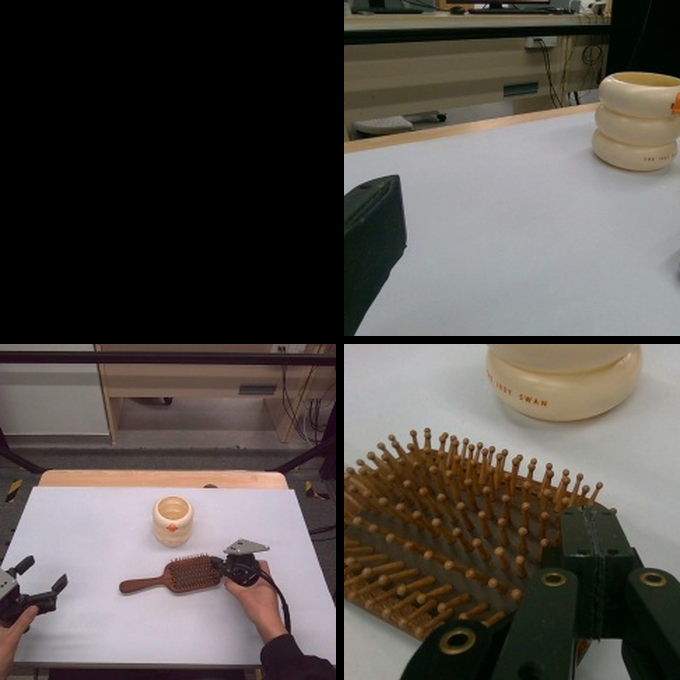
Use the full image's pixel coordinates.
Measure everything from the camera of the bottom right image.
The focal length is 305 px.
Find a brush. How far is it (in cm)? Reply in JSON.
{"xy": [437, 547], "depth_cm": 11.7}
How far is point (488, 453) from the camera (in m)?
0.138
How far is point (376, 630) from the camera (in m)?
0.126
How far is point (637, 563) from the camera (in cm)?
8.2
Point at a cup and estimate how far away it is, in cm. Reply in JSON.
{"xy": [564, 386], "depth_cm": 17.3}
